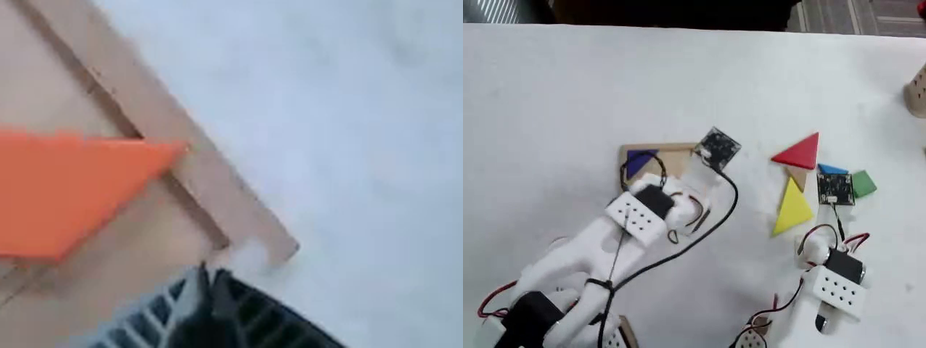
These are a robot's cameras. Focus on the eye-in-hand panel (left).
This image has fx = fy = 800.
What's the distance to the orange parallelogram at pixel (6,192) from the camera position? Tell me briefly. From the viewpoint of this photo, the orange parallelogram at pixel (6,192) is 0.162 meters away.
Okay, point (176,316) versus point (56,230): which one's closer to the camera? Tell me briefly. Weighing point (176,316) against point (56,230) for camera distance, the nearer is point (176,316).
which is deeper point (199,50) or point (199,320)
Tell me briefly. Of point (199,50) and point (199,320), the one sitting further away is point (199,50).
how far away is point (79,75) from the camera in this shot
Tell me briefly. From the lens, point (79,75) is about 0.161 meters away.
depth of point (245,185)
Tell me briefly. Looking through the camera, point (245,185) is about 0.163 meters away.
